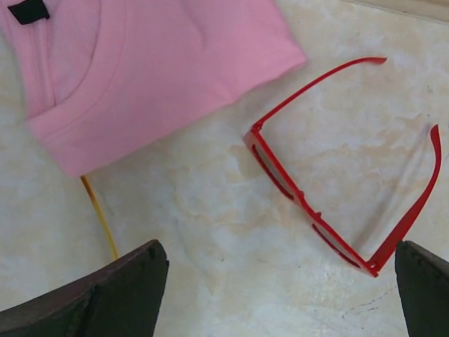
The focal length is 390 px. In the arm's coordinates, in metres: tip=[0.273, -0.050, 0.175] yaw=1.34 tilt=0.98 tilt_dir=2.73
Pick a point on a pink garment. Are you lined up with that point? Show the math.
Pink garment: pixel (149, 44)
Going straight down, the gripper lands at: (231, 242)
Error right in the picture ≈ -0.062 m
Error up in the picture ≈ 0.137 m
Picture right, in the arm's axes = (cos(yaw), sin(yaw)) = (cos(1.34), sin(1.34)) = (0.229, 0.973)
Picture up, in the arm's axes = (-sin(yaw), cos(yaw)) = (-0.973, 0.229)
Move = error right × picture right + error up × picture up = -0.062 × (0.229, 0.973) + 0.137 × (-0.973, 0.229) = (-0.147, -0.029) m
New position = tip + move = (0.273, -0.050) + (-0.147, -0.029) = (0.126, -0.079) m
Length of the move = √((-0.147)² + (-0.029)²) = 0.150 m
Lined up (within 0.02 m)? 0.150 ≥ 0.02, so no
